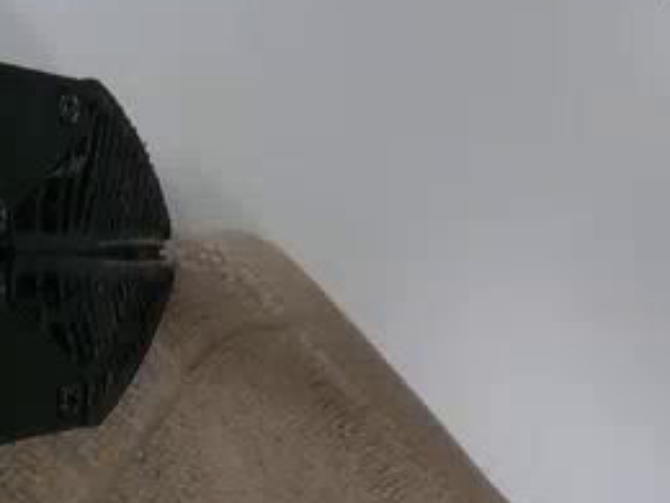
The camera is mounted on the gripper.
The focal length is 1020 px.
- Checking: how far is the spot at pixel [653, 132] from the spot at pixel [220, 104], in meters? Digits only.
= 0.166
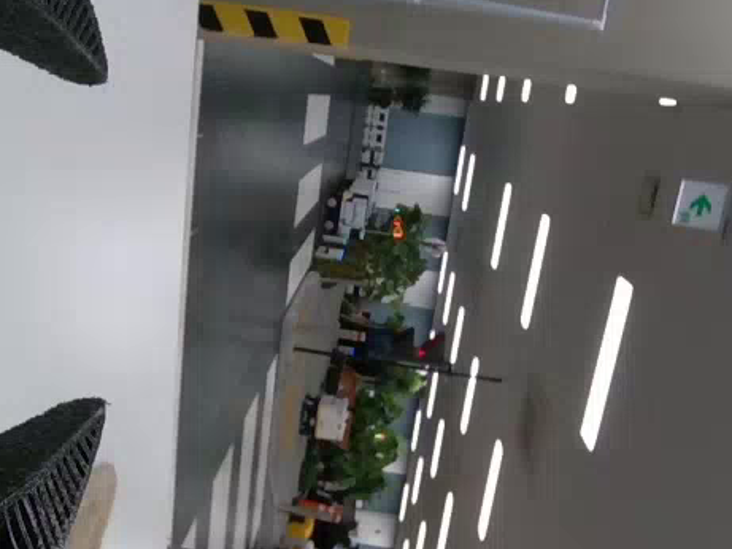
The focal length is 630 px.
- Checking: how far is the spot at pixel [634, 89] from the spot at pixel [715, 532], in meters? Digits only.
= 2.082
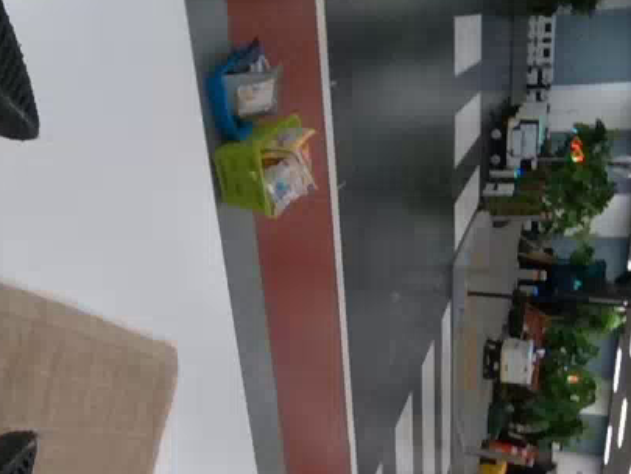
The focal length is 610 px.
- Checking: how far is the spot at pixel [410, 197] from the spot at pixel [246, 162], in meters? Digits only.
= 2.973
